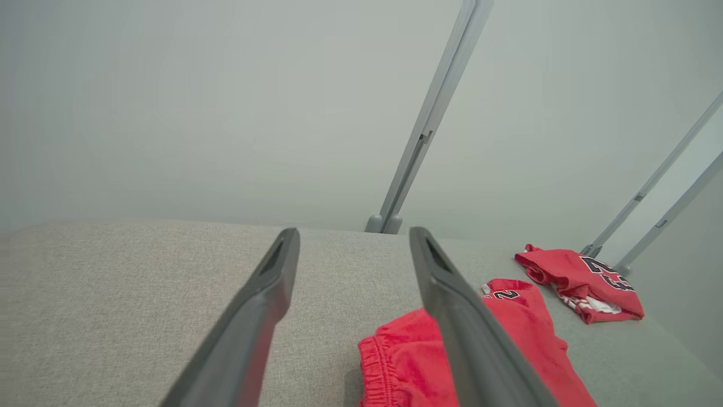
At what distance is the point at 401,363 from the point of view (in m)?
0.20

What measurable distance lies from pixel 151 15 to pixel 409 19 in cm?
45.5

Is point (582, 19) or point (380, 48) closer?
point (380, 48)

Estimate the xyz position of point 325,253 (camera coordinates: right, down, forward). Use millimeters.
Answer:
(-53, 55, 401)

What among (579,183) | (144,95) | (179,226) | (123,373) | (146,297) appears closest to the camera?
(123,373)

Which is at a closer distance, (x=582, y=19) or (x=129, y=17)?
(x=129, y=17)

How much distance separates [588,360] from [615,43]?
31.09 inches

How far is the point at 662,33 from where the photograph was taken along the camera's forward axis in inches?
26.99

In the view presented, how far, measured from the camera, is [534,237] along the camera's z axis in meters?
1.07

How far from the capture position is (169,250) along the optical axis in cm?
33.0

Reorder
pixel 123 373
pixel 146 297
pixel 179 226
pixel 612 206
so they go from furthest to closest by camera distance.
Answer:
1. pixel 612 206
2. pixel 179 226
3. pixel 146 297
4. pixel 123 373

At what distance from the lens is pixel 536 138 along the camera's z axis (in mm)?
793

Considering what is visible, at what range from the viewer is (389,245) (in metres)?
0.48

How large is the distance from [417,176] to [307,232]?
1.412 feet

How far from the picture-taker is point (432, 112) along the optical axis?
67.6cm

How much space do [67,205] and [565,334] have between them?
3.139ft

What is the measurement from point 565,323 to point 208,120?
0.72 metres

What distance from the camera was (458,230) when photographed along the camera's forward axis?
948 mm

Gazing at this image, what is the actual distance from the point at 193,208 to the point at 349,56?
1.601 feet

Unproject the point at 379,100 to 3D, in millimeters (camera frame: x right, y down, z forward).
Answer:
(39, -256, 618)

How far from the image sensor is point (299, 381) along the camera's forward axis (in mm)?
238

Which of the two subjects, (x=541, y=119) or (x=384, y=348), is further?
(x=541, y=119)

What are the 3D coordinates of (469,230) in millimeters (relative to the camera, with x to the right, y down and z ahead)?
(373, 54, 962)
